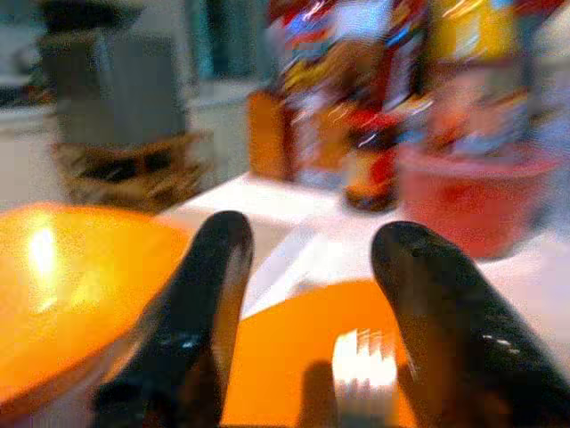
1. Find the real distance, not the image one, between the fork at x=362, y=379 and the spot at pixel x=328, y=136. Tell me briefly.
Approximately 31.5 cm.
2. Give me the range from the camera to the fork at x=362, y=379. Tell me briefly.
14.7 cm.
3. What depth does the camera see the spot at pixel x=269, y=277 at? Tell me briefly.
It's roughly 30.8 cm from the lens.
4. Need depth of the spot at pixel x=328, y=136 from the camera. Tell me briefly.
Close to 42.2 cm.
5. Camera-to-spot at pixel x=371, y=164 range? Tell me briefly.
The camera is 37.5 cm from the spot at pixel x=371, y=164.
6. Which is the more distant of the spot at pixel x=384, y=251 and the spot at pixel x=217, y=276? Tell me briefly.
I think the spot at pixel x=384, y=251.
